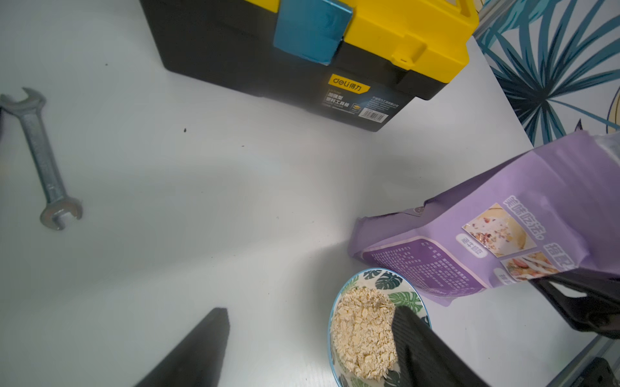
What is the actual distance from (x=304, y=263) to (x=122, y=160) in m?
0.233

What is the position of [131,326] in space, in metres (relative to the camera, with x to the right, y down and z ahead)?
(-0.163, 0.115, 0.198)

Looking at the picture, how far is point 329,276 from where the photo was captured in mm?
273

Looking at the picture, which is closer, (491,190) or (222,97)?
(491,190)

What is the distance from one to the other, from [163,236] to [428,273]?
0.283 metres

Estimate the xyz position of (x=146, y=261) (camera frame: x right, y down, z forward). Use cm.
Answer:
(-16.3, 6.4, 21.7)

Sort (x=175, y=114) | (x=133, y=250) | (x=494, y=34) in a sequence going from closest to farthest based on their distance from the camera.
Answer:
1. (x=133, y=250)
2. (x=175, y=114)
3. (x=494, y=34)

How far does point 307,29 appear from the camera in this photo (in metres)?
0.210

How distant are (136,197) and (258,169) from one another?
134 mm

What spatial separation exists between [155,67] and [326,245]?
1.031 ft

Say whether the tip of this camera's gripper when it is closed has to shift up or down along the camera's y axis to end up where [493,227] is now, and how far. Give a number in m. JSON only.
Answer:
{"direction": "up", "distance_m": 0.023}

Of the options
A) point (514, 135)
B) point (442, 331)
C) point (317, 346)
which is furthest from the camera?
point (514, 135)

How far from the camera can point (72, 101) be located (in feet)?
0.788

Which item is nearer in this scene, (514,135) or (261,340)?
(261,340)

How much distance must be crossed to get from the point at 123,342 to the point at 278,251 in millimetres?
157

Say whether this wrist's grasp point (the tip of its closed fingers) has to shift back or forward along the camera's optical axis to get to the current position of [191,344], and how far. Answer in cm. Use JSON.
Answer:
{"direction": "back", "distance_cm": 2.4}

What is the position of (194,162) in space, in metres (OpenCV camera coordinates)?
(-0.140, -0.034, 0.262)

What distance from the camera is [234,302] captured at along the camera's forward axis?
0.757ft

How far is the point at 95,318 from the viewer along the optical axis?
192 millimetres

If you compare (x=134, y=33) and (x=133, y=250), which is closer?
(x=133, y=250)

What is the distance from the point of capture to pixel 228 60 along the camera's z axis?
10.24 inches

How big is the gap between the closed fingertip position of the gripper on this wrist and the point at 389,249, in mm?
170

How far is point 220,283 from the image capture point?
232 millimetres

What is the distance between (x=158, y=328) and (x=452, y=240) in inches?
11.15

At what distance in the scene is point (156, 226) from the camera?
229 mm

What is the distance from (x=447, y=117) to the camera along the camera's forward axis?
0.463 meters

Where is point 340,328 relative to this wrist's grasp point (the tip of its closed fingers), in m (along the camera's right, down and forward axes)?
(0.032, 0.085, 0.136)
